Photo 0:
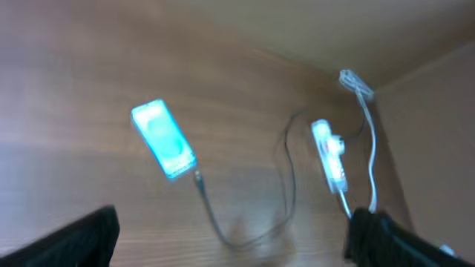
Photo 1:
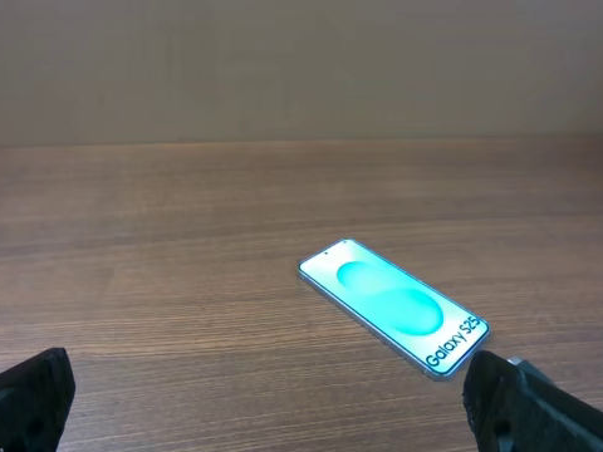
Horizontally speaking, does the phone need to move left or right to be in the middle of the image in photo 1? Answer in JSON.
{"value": "left"}
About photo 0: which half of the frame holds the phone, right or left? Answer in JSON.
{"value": "left"}
